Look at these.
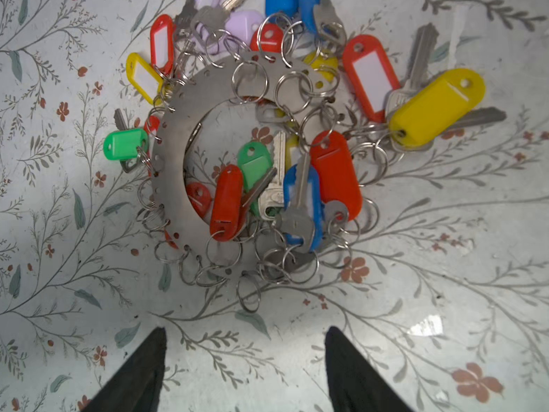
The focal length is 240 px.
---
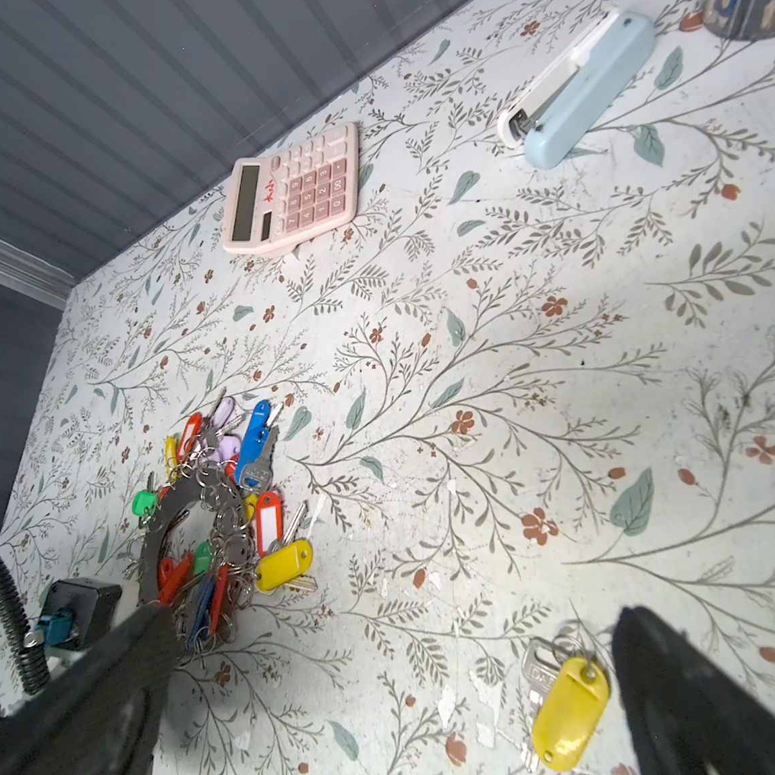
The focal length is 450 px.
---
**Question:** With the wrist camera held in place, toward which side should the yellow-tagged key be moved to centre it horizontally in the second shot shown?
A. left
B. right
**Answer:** A

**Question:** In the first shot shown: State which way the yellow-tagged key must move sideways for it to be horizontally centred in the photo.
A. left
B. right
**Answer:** A

